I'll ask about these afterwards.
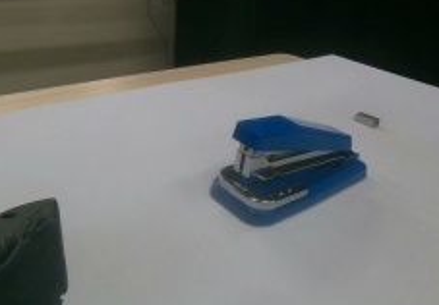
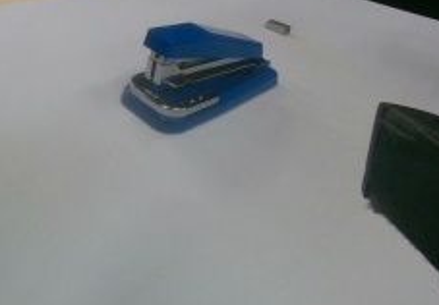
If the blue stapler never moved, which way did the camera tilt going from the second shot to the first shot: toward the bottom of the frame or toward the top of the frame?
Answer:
toward the top of the frame
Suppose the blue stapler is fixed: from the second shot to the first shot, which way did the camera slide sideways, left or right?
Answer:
left
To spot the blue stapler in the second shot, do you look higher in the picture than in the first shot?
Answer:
yes
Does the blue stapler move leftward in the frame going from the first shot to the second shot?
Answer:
yes
